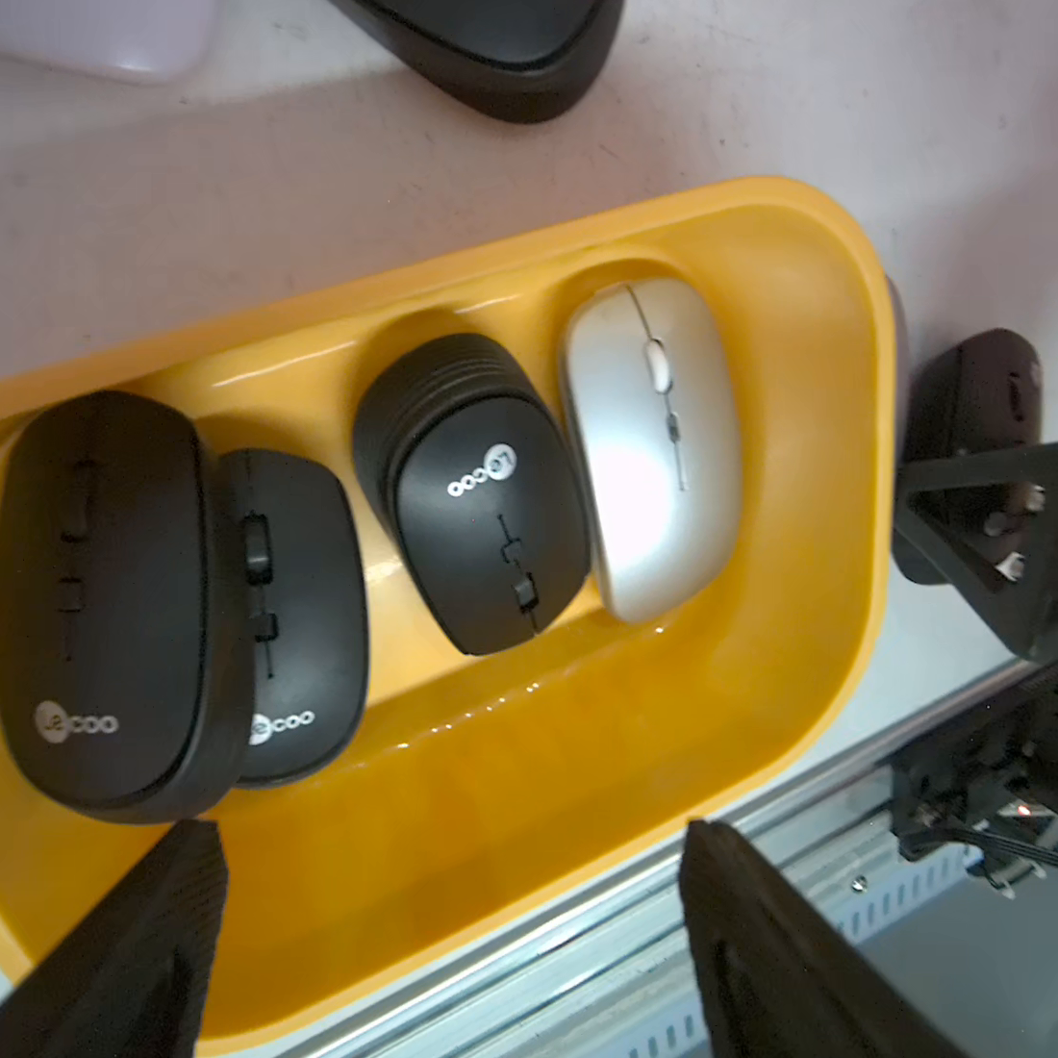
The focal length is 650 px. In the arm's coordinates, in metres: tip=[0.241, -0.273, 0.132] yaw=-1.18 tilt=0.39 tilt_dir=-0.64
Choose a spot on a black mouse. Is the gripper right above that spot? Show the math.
Black mouse: pixel (466, 473)
Spot straight below the gripper: (337, 601)
Error right in the image ≈ 0.036 m
Error up in the image ≈ 0.032 m
Image right, in the arm's axes = (cos(yaw), sin(yaw)) = (cos(-1.18), sin(-1.18)) = (0.381, -0.925)
Image up, in the arm's axes = (-sin(yaw), cos(yaw)) = (0.925, 0.381)
Move = error right * image right + error up * image up = 0.036 * (0.381, -0.925) + 0.032 * (0.925, 0.381) = (0.043, -0.021) m
Target = tip + move = (0.241, -0.273) + (0.043, -0.021) = (0.284, -0.294) m
Length of the move = sqrt(0.043^2 + (-0.021)^2) = 0.048 m
Lined up (within 0.02 m)? 0.048 >= 0.02, so no
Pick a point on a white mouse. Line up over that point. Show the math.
White mouse: pixel (646, 381)
Spot straight below the gripper: (337, 601)
Error right in the image ≈ 0.096 m
Error up in the image ≈ 0.052 m
Image right, in the arm's axes = (cos(yaw), sin(yaw)) = (cos(-1.18), sin(-1.18)) = (0.381, -0.925)
Image up, in the arm's axes = (-sin(yaw), cos(yaw)) = (0.925, 0.381)
Move = error right * image right + error up * image up = 0.096 * (0.381, -0.925) + 0.052 * (0.925, 0.381) = (0.085, -0.069) m
Target = tip + move = (0.241, -0.273) + (0.085, -0.069) = (0.326, -0.342) m
Length of the move = sqrt(0.085^2 + (-0.069)^2) = 0.109 m
Already lined up (within 0.02 m)? 0.109 >= 0.02, so no
